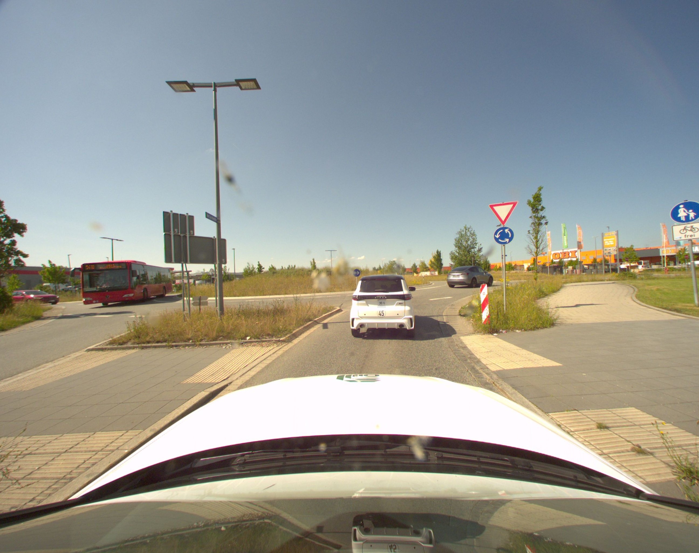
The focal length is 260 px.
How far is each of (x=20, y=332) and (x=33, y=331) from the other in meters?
0.28

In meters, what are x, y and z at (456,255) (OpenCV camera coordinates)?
(21.35, -4.13, 54.74)

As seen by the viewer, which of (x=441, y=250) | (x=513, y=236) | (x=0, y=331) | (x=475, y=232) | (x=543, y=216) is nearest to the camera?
(x=513, y=236)

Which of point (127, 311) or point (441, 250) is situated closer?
point (127, 311)

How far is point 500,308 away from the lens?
7.91 m

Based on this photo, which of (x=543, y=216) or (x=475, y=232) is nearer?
(x=543, y=216)

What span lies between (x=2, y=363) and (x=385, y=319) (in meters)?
7.70

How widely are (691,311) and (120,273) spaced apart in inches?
1035

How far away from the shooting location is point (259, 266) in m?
72.3

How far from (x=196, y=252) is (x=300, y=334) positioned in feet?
15.7

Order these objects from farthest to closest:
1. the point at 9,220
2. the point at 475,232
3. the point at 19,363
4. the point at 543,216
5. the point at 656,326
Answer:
1. the point at 475,232
2. the point at 543,216
3. the point at 9,220
4. the point at 656,326
5. the point at 19,363

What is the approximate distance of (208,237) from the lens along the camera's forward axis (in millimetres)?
8835

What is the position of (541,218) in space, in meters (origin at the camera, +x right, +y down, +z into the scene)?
(11.99, -3.59, 16.75)

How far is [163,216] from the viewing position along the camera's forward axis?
782 cm

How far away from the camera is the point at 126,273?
17.5m

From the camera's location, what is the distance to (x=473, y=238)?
54.5 metres

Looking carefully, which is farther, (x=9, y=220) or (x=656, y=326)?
(x=9, y=220)

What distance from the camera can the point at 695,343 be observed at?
4453 mm

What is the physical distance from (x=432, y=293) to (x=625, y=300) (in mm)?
8094

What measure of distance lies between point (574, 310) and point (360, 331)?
7.08 meters

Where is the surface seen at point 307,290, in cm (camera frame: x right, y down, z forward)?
(-331, 112, 1859)

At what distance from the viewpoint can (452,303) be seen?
11.0m

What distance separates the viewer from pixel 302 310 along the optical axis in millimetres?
8889
